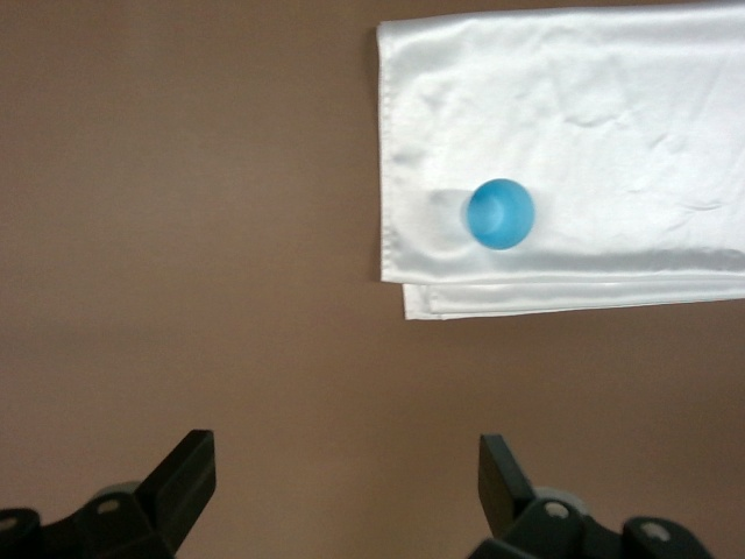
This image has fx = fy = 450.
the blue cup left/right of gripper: right
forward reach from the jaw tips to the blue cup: 31.9 centimetres
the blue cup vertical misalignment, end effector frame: up 10.8 centimetres
